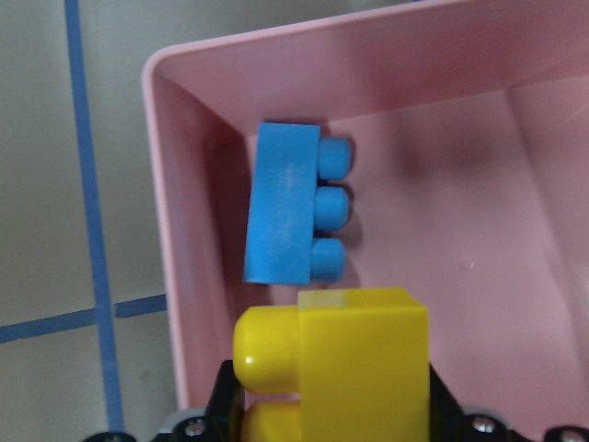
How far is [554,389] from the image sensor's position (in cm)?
26.6

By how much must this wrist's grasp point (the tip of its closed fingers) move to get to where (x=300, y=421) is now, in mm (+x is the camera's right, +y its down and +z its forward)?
(-11, 0, -36)

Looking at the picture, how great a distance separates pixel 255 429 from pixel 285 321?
33mm

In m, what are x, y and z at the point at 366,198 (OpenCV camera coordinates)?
(0.047, -0.016, 0.284)

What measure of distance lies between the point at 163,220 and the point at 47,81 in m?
0.20

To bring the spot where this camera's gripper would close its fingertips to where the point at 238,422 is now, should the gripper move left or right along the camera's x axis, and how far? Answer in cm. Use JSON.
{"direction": "left", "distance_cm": 3.0}

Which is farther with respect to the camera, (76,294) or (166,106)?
(76,294)

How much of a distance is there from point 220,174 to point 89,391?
16.2 cm

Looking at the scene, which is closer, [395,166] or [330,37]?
[330,37]

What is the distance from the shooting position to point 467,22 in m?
0.21

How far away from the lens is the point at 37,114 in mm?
297

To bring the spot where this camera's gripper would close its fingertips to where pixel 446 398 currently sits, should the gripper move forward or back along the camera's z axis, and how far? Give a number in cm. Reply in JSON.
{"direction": "back", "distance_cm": 3.4}

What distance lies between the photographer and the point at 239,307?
0.27m

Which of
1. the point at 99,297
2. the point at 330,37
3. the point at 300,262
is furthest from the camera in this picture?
the point at 99,297

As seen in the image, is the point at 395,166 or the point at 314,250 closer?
the point at 314,250

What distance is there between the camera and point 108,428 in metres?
0.27

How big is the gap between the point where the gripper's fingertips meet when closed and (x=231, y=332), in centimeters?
11.2

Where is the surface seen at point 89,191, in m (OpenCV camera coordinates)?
(-0.140, -0.021, 0.289)

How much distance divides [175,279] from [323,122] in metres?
0.16

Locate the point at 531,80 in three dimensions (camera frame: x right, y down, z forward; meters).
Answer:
(0.160, -0.097, 0.290)

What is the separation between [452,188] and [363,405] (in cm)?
19.8

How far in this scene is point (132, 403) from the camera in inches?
10.57

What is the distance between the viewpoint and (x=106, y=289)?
27.9cm

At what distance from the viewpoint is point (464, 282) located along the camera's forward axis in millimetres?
276

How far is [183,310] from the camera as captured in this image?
0.18 meters

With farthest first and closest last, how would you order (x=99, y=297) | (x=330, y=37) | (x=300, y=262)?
(x=99, y=297)
(x=300, y=262)
(x=330, y=37)
